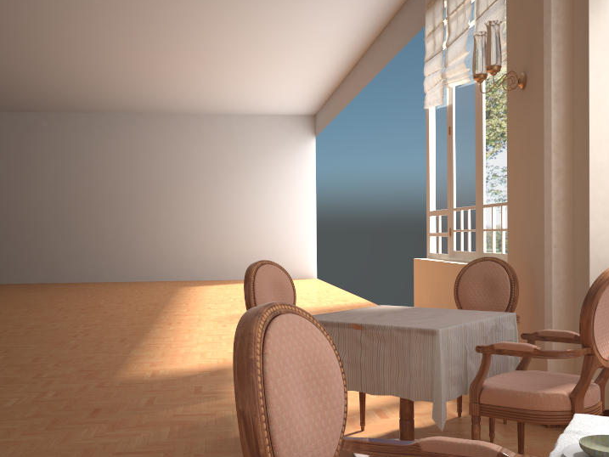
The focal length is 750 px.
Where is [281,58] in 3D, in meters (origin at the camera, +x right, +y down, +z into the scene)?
(-0.38, -2.82, 12.56)

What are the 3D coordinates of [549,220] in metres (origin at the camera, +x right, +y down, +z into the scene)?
(1.34, -0.04, 4.09)

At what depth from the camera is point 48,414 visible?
4.55 m

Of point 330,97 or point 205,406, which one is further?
point 330,97

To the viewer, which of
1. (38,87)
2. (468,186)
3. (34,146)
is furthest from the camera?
(34,146)

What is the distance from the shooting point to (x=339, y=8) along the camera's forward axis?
9.87 metres

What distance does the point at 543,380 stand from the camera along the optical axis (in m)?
3.20

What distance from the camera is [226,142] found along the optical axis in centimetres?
1824

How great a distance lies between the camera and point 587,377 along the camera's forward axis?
115 inches

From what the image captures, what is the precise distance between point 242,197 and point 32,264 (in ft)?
16.9

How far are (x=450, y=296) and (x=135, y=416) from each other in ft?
11.4

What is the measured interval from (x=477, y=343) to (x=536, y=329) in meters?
1.05

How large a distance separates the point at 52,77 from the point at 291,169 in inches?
250

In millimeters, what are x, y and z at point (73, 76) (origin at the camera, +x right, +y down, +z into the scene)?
(-4196, -2766, 13817)

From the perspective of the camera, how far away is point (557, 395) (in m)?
2.95

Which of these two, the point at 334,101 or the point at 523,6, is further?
the point at 334,101

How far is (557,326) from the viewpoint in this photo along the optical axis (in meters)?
4.08

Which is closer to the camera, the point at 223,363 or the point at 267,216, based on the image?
the point at 223,363

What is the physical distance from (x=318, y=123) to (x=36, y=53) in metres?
7.33

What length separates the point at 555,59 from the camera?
161 inches

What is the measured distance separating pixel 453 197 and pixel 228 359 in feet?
8.84

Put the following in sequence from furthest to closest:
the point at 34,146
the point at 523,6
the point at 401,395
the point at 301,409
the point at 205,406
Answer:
the point at 34,146
the point at 205,406
the point at 523,6
the point at 401,395
the point at 301,409

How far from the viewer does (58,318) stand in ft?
32.8
